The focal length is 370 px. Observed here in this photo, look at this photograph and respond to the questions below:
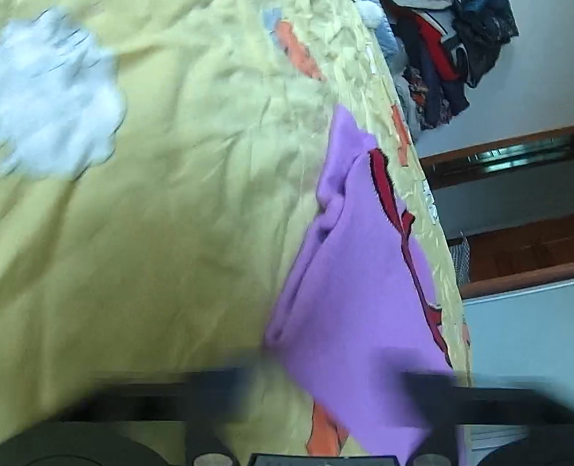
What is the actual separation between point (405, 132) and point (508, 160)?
3.687m

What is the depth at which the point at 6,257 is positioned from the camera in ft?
0.280

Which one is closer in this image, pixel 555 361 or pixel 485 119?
pixel 555 361

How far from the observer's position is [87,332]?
0.342ft

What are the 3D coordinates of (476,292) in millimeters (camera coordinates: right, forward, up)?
(893, 1596, -270)

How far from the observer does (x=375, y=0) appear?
0.833 metres

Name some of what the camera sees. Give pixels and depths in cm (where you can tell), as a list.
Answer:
- yellow quilt (154, 233): 13.8 cm
- purple garment (354, 293)

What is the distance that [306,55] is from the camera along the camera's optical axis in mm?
309

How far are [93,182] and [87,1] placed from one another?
0.270 feet

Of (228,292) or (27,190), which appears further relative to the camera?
(228,292)

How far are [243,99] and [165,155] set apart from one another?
80mm

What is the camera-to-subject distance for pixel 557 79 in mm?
1807

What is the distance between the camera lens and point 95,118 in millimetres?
122

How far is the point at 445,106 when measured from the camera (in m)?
1.974

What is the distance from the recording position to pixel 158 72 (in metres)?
0.153

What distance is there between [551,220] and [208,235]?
10.462 ft

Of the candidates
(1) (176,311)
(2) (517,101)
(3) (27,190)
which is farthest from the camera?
(2) (517,101)

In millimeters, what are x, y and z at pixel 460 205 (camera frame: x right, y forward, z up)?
(1930, 3871, 337)
